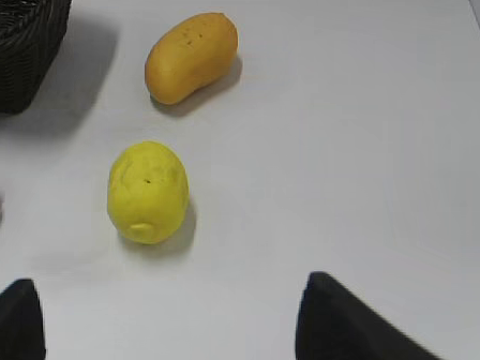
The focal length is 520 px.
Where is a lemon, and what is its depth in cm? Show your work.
Position in the image: (149, 183)
Edge pixels: (148, 141), (148, 243)
Span in pixels = 243 - 141 = 102 px
Actual span ≈ 7.2 cm
Depth = focal length × actual span / span in pixels = 520 × 7.2 / 102 = 36.7 cm
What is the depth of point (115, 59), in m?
0.510
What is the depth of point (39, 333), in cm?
11.4
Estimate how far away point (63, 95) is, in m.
0.478
